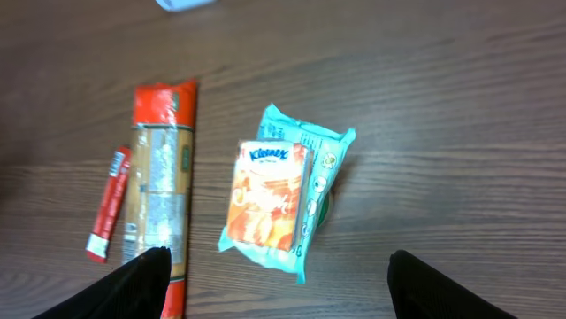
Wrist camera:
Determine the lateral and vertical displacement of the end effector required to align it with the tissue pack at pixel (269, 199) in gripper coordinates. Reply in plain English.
Aligning the claw with the tissue pack at pixel (269, 199) in the gripper's own frame takes 0.3in to the left and 1.5in down.
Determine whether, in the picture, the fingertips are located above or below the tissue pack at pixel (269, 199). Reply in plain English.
In the picture, the fingertips are below the tissue pack at pixel (269, 199).
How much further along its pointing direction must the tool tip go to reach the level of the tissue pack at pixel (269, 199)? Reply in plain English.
The axial distance from the jaws to the tissue pack at pixel (269, 199) is 3.9in.
